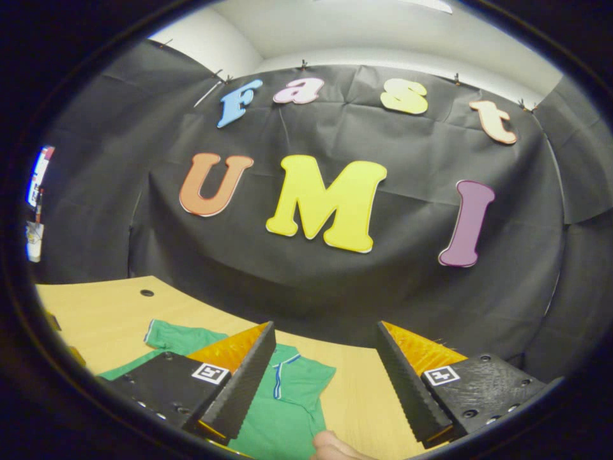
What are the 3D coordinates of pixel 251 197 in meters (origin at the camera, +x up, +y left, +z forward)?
(0.128, 0.193, 0.696)

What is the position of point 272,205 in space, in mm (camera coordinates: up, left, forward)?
(93, 113, 673)

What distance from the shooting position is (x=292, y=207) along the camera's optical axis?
65.0cm

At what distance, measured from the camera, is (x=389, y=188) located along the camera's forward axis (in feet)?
1.832

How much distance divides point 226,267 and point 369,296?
490 mm

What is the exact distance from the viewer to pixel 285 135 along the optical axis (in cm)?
71.7

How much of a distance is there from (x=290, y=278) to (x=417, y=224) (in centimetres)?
42.0

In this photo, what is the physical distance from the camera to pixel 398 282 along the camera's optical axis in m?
0.537

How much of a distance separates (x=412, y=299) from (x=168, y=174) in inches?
45.10

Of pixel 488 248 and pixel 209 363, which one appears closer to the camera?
pixel 209 363

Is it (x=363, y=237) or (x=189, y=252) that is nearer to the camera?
(x=363, y=237)

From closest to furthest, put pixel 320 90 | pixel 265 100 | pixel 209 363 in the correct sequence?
pixel 209 363, pixel 320 90, pixel 265 100

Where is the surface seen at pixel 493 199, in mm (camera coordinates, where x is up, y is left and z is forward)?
(118, -582, 437)

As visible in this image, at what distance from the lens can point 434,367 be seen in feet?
0.208

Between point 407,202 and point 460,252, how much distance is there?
235 millimetres

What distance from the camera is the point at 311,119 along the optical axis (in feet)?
2.259

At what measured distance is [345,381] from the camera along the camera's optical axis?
363 mm

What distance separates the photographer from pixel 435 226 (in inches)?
19.59

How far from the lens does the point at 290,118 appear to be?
0.725 meters

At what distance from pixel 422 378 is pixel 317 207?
587 millimetres

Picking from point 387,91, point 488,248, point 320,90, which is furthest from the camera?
point 320,90

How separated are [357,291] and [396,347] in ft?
1.651

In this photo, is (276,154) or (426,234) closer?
(426,234)
